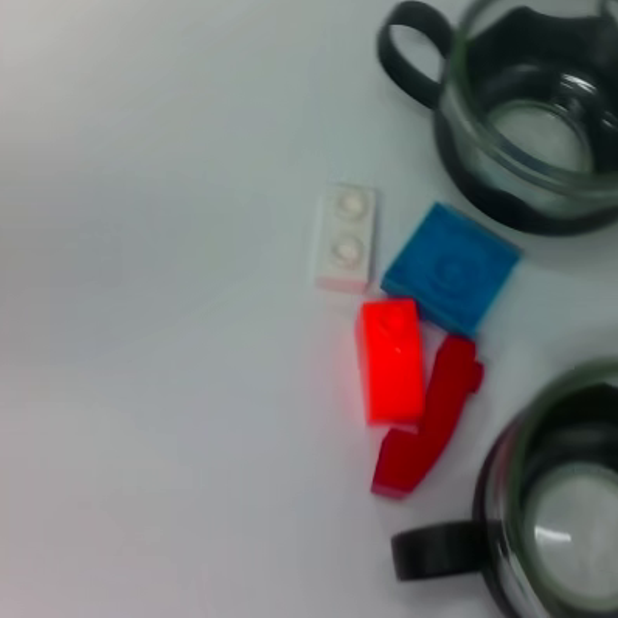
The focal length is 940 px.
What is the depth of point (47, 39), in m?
0.306
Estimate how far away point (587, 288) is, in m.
0.296
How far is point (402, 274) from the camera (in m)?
0.279
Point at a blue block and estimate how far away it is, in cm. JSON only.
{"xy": [452, 269], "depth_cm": 28.2}
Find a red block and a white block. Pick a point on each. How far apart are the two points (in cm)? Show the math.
Red block: pixel (392, 359), depth ~ 26.4 cm
White block: pixel (347, 235), depth ~ 28.9 cm
Gap across the image ~ 3.8 cm
Depth gap = 28.9 - 26.4 = 2.5 cm
Distance = sqrt(gap across the image**2 + depth gap**2) = sqrt(3.8**2 + 2.5**2) = 4.5 cm
